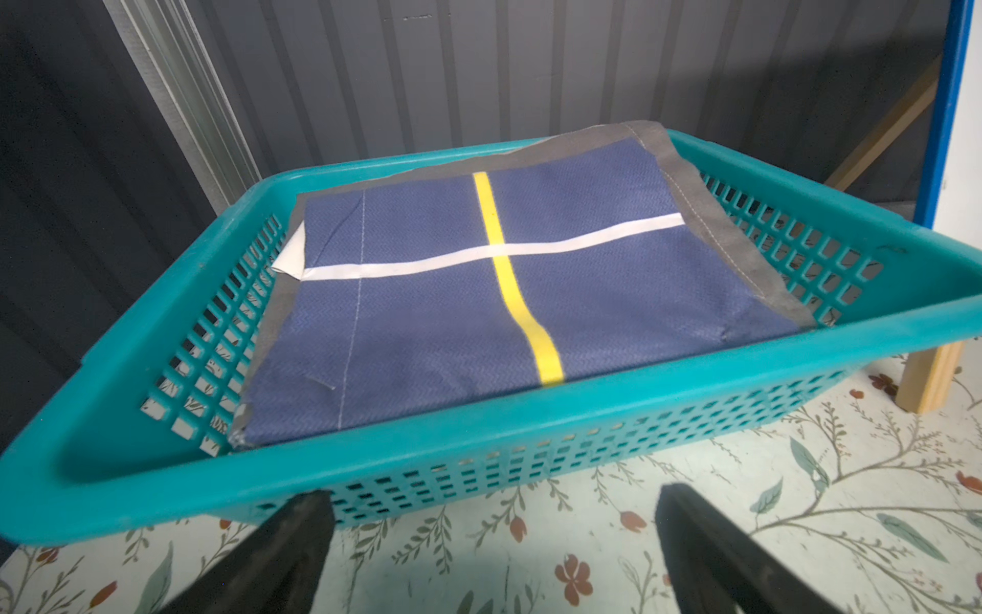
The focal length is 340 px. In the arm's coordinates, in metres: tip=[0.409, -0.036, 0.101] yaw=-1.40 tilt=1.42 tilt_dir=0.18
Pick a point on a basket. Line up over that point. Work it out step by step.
Basket: at (531, 420)
Where the gripper would land: (507, 607)
Offset right in the picture ≈ 0.013 m
Offset up in the picture ≈ 0.017 m
Picture right, in the arm's axes = (cos(yaw), sin(yaw)) = (cos(-1.40), sin(-1.40)) = (0.170, -0.985)
Picture up, in the arm's axes = (-sin(yaw), cos(yaw)) = (0.985, 0.170)
Move = offset right · picture right + offset up · picture up = 0.013 · (0.170, -0.985) + 0.017 · (0.985, 0.170) = (0.019, -0.010) m
Target = tip + move = (0.409, -0.036) + (0.019, -0.010) = (0.428, -0.046) m
Length of the move = √(0.019² + (-0.010)²) = 0.021 m
Lined up already (within 0.02 m)? 0.021 ≥ 0.02, so no
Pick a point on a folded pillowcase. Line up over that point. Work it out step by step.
Folded pillowcase: at (478, 277)
Where the gripper would land: (507, 607)
Offset right in the picture ≈ -0.005 m
Offset up in the picture ≈ 0.102 m
Picture right, in the arm's axes = (cos(yaw), sin(yaw)) = (cos(-1.40), sin(-1.40)) = (0.170, -0.985)
Picture up, in the arm's axes = (-sin(yaw), cos(yaw)) = (0.985, 0.170)
Move = offset right · picture right + offset up · picture up = -0.005 · (0.170, -0.985) + 0.102 · (0.985, 0.170) = (0.100, 0.022) m
Target = tip + move = (0.409, -0.036) + (0.100, 0.022) = (0.509, -0.014) m
Length of the move = √(0.100² + 0.022²) = 0.102 m
Lined up already (within 0.02 m)? 0.102 ≥ 0.02, so no
